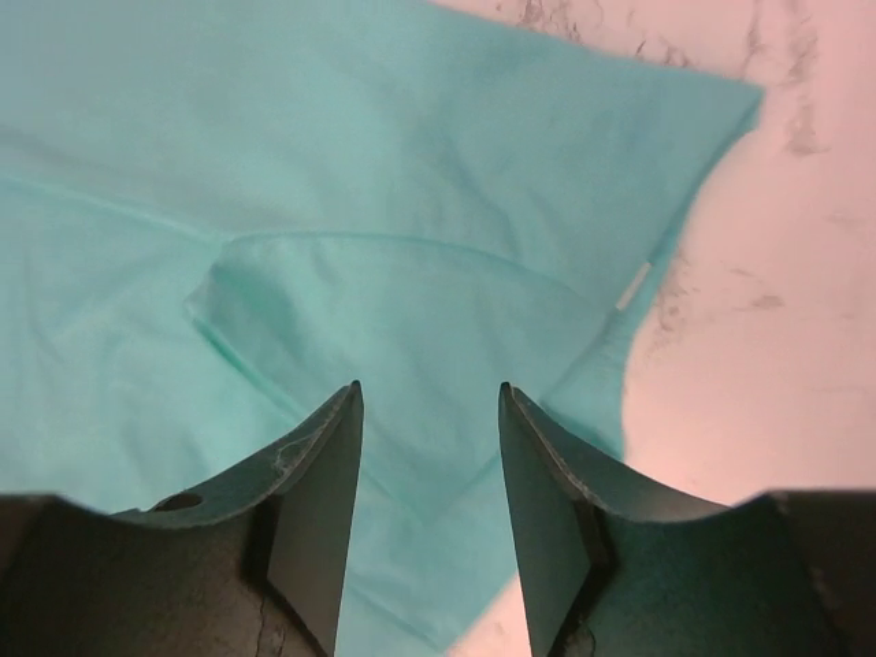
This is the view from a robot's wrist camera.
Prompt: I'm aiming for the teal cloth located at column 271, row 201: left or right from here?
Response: left

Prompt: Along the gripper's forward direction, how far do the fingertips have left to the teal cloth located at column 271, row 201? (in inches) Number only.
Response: 5.7

